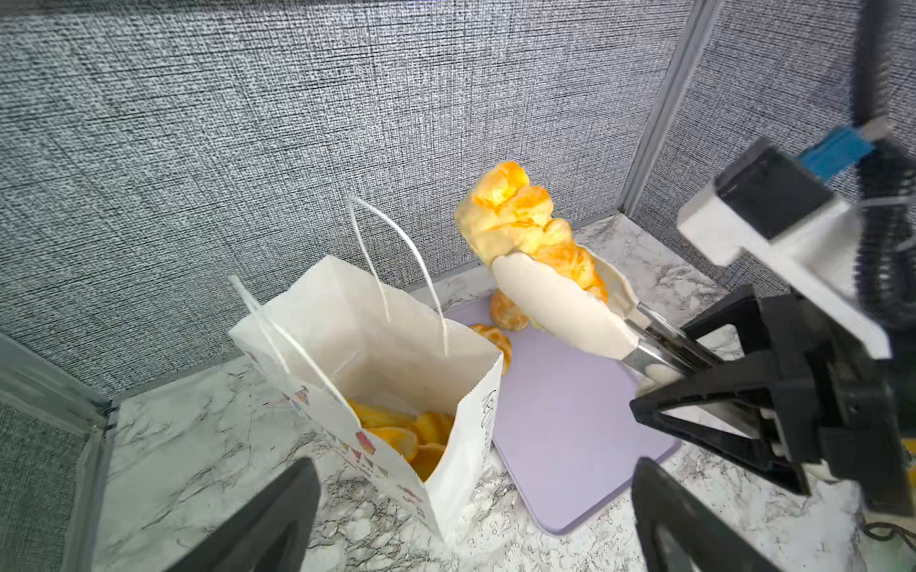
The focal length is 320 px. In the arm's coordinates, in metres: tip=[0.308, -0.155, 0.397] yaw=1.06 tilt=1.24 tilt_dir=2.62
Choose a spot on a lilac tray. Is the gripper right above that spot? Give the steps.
Lilac tray: at (570, 435)
Spot straight below the gripper: below the image
Offset right in the image ≈ 0.166 m
Offset up in the image ≈ 0.162 m
Image right, in the arm's axes = (cos(yaw), sin(yaw)) = (cos(1.06), sin(1.06)) = (0.489, 0.872)
Image up, in the arm's axes = (-sin(yaw), cos(yaw)) = (-0.872, 0.489)
Move = offset right × image right + offset up × image up = 0.166 × (0.489, 0.872) + 0.162 × (-0.872, 0.489) = (-0.060, 0.224) m
New position = tip + move = (0.308, -0.155) + (-0.060, 0.224) = (0.248, 0.069) m
Distance to move = √((-0.060)² + 0.224²) = 0.232 m
Lined up (within 0.02 m)? 0.232 ≥ 0.02, so no
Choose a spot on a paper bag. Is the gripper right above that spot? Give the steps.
Paper bag: at (396, 317)
Spot straight below the gripper: below the image
Offset right in the image ≈ -0.074 m
Offset up in the image ≈ 0.197 m
Image right, in the arm's axes = (cos(yaw), sin(yaw)) = (cos(1.06), sin(1.06)) = (0.489, 0.872)
Image up, in the arm's axes = (-sin(yaw), cos(yaw)) = (-0.872, 0.489)
Move = offset right × image right + offset up × image up = -0.074 × (0.489, 0.872) + 0.197 × (-0.872, 0.489) = (-0.208, 0.032) m
New position = tip + move = (0.308, -0.155) + (-0.208, 0.032) = (0.100, -0.123) m
Distance to move = √((-0.208)² + 0.032²) = 0.210 m
Lined up (within 0.02 m)? 0.210 ≥ 0.02, so no
